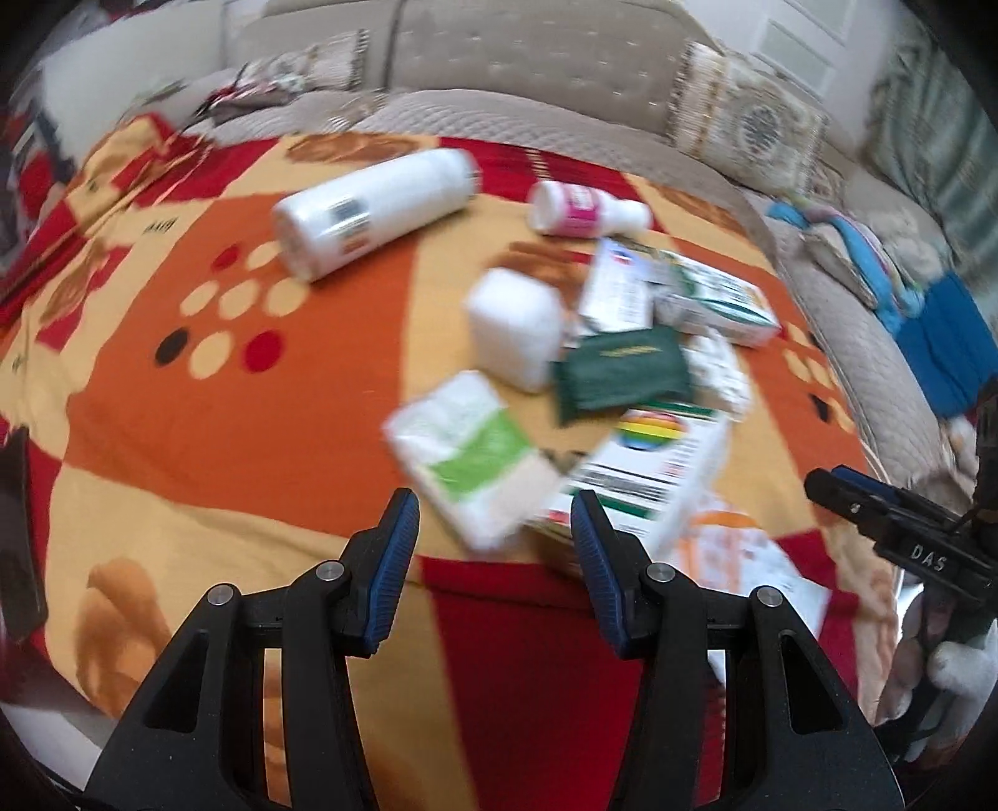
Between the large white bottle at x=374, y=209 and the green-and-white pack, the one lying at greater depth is the large white bottle.
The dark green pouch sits 22 centimeters from the camera.
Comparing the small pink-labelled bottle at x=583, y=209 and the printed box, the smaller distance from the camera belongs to the printed box.
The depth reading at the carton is 25 centimeters.
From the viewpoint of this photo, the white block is 20 centimeters away.
